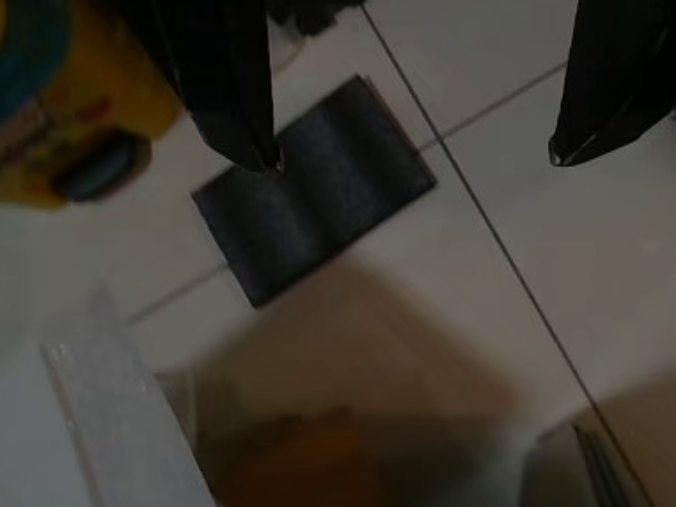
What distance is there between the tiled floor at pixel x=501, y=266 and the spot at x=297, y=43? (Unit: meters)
Approximately 0.310 metres.
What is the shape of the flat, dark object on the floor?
Rectangular.
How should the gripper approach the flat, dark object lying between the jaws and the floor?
Grasp it gently by opposite edges.
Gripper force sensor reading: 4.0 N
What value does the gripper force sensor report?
4.0 N
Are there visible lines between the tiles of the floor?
Yes, there are.
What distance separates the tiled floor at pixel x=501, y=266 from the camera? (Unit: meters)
0.714 metres or so.
